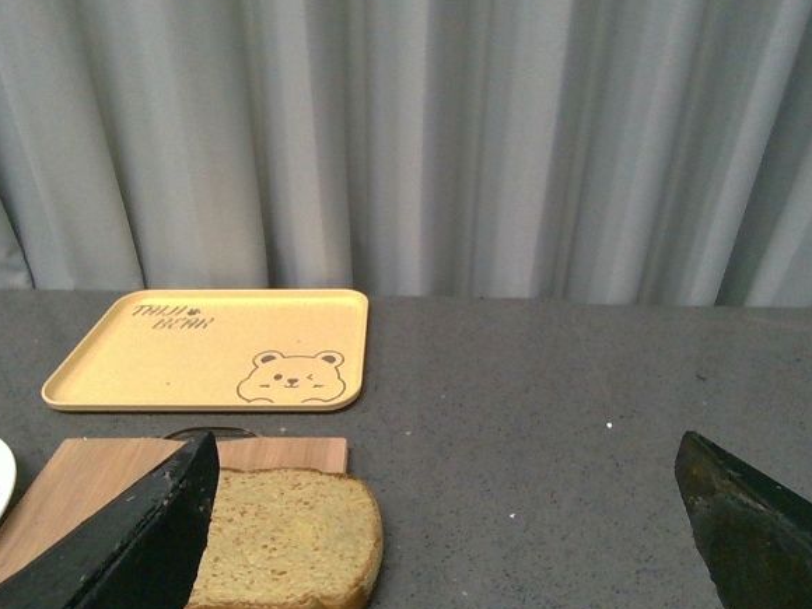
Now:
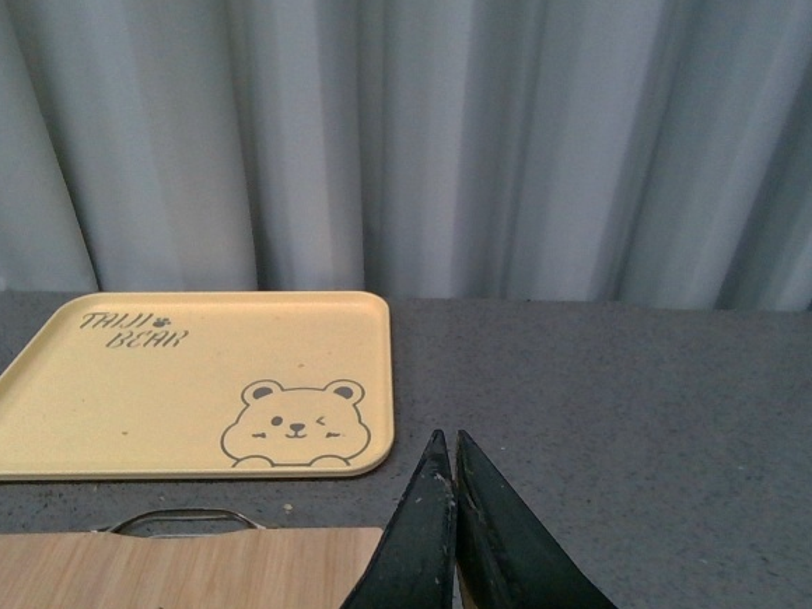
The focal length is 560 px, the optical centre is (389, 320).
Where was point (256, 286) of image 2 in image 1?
[267, 285]
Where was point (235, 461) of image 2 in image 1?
[247, 401]
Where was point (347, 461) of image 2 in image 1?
[327, 402]
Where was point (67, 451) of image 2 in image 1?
[127, 394]
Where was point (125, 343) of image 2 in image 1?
[166, 326]
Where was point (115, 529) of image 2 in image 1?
[164, 437]
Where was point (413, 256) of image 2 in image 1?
[391, 262]
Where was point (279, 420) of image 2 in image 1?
[279, 376]
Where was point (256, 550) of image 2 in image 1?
[259, 449]
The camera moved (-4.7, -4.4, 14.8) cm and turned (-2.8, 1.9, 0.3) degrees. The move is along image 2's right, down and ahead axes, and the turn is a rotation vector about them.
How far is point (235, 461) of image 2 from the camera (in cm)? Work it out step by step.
Match in image 1: (247, 401)
Lens distortion: small
Without the rotation = (247, 401) rotated by (2.8, -1.9, -0.3) degrees = (228, 375)
Shift in y = 375 - 461 = -86 px
Pixels from centre = 375 - 320 = 55 px
Depth = (focal length * move down - pixels from centre * move ahead) / shift = (560 * (-4.4) - 55 * 14.8) / (-86) = (-2464 - 814) / (-86) = -3278 / (-86) = 38.1 cm
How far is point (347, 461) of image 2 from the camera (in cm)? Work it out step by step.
Match in image 1: (327, 402)
Lens distortion: small
Without the rotation = (327, 402) rotated by (2.8, -1.9, -0.3) degrees = (309, 375)
Shift in y = 375 - 461 = -86 px
Pixels from centre = 375 - 320 = 55 px
Depth = (focal length * move down - pixels from centre * move ahead) / shift = (560 * (-4.4) - 55 * 14.8) / (-86) = (-2464 - 814) / (-86) = -3278 / (-86) = 38.1 cm
